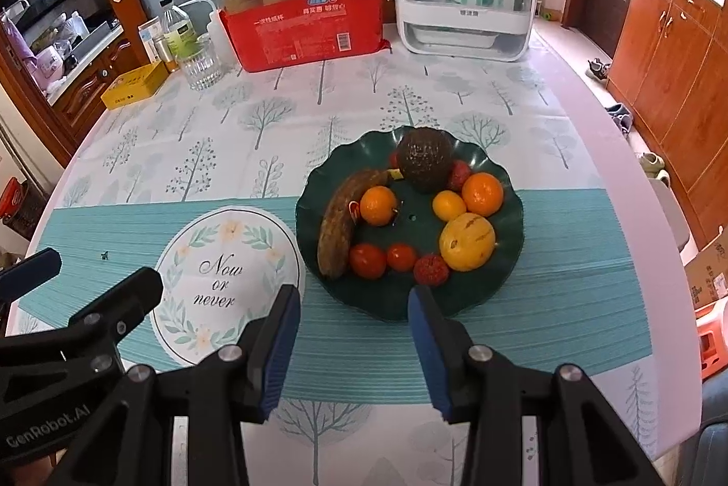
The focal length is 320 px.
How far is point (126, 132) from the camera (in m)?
0.536
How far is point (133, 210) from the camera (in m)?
0.405
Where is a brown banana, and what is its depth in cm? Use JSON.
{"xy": [336, 224], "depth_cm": 30.4}
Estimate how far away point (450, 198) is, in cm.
31.1
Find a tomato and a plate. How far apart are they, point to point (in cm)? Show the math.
Tomato: at (368, 261), depth ≈ 29.0 cm
Plate: at (417, 226), depth ≈ 32.8 cm
Offset in the image plane ≈ 6.2 cm
Depth offset = 32.8 - 29.0 = 3.8 cm
Total distance = sqrt(offset in the image plane^2 + depth offset^2) = sqrt(6.2^2 + 3.8^2) = 7.3 cm
